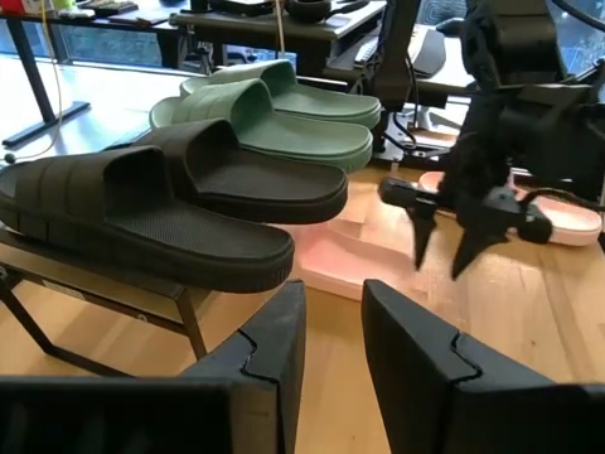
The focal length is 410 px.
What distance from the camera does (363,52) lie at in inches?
42.95

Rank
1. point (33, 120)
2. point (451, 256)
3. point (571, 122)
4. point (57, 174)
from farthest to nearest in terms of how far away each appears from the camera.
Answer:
point (33, 120) > point (451, 256) > point (571, 122) > point (57, 174)

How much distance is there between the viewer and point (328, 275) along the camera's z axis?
514mm

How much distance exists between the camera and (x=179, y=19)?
1.176 m

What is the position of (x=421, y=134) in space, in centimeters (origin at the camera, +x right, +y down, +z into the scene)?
(24.8, -19.3, 86.3)

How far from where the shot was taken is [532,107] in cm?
36.4

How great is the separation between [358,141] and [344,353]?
220 mm

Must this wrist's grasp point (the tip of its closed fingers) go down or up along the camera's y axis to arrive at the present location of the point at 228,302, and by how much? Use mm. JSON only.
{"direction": "down", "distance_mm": 69}

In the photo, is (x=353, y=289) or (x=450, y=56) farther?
(x=450, y=56)

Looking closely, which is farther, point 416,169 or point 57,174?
point 416,169

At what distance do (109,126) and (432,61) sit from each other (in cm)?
251.8

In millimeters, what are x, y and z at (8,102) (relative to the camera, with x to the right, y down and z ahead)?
(-2363, -997, 3178)

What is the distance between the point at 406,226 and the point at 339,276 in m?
0.167

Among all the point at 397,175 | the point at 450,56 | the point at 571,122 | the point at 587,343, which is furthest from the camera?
the point at 450,56

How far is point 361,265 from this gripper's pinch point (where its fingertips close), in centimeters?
44.3

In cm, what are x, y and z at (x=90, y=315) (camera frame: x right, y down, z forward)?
(-24.0, 10.0, 44.9)

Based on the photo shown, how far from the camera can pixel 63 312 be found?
45.1 cm

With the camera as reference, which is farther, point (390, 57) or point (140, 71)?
point (140, 71)

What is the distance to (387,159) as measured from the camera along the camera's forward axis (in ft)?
2.543

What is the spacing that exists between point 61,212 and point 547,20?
447 millimetres

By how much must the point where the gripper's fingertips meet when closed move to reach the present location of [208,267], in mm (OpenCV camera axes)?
(-65, 5, 144)

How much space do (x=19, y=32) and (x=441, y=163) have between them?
305.3 cm

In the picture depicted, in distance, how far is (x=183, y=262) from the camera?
253 mm

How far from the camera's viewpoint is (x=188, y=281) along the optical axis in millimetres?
258

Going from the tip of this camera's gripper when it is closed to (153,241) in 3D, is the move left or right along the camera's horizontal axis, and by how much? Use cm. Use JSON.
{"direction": "left", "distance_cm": 10.1}

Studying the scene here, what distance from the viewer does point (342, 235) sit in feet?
1.961

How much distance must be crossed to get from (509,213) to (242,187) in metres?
0.254
